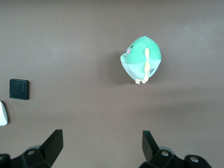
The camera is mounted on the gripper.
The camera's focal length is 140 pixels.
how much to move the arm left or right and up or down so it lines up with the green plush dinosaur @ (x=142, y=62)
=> 9.4 cm right, then 9.6 cm up
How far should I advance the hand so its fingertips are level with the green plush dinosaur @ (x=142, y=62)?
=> 22.8 cm
